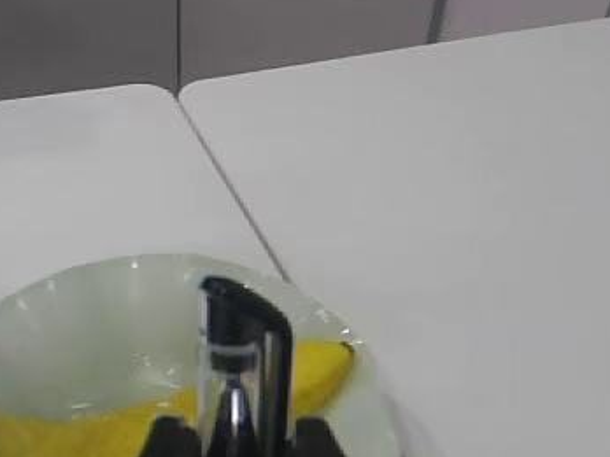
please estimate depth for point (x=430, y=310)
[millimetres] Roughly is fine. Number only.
548
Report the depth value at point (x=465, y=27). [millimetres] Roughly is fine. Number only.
1430
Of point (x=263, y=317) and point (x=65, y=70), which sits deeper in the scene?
point (x=65, y=70)
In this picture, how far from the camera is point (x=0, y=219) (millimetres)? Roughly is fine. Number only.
582
